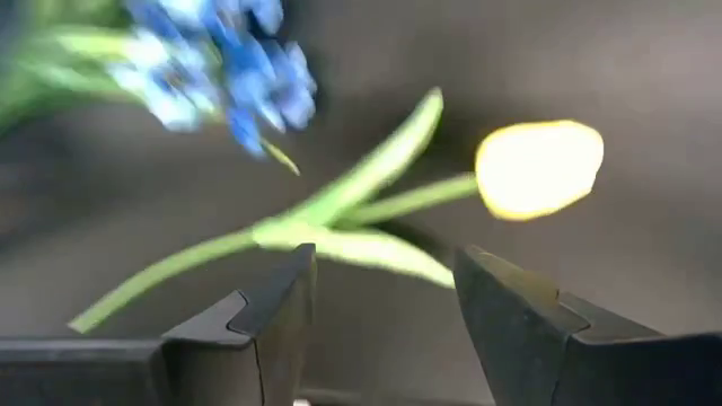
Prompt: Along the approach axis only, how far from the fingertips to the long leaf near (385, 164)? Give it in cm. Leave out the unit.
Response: 7.5

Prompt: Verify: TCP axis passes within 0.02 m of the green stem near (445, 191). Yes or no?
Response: no

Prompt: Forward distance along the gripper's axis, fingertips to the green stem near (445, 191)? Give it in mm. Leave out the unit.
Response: 80

